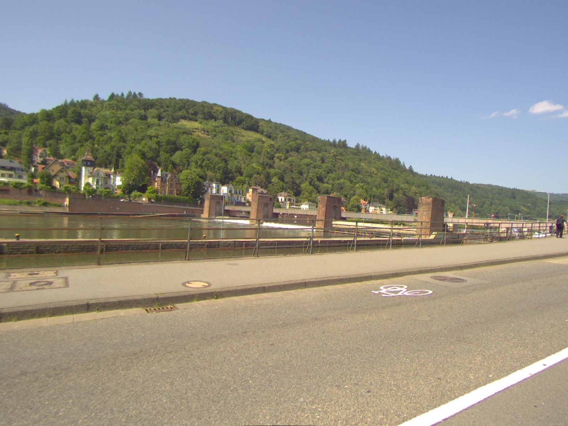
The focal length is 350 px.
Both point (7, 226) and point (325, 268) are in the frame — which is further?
point (325, 268)

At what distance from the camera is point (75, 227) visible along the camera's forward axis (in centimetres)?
735

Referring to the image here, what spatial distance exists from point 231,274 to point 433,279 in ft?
15.9

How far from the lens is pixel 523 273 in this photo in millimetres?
9706

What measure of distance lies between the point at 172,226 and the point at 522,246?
611 inches

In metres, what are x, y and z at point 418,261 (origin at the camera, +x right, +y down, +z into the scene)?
(4.00, 1.39, 10.45)

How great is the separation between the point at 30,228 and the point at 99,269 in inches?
61.3

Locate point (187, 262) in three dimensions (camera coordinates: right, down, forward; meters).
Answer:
(-2.26, 1.13, 8.21)

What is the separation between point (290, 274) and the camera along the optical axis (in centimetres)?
753

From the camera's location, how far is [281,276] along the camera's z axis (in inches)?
297

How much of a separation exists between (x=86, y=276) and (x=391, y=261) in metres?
7.63

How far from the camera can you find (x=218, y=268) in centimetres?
781

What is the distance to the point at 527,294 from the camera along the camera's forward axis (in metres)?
7.09

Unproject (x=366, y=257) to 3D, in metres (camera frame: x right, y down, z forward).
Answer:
(2.47, 1.28, 10.43)

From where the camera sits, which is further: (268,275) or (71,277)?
(268,275)

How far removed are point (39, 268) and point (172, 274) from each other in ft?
8.39

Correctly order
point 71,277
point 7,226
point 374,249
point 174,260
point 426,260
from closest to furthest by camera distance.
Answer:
1. point 71,277
2. point 7,226
3. point 174,260
4. point 426,260
5. point 374,249

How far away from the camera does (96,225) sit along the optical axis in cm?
758

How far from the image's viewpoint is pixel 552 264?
11.9m

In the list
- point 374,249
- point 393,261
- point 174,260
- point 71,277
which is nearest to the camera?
point 71,277

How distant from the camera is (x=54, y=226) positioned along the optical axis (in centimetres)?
710

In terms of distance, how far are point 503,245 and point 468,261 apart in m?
6.32

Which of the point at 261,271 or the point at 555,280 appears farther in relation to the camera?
the point at 555,280
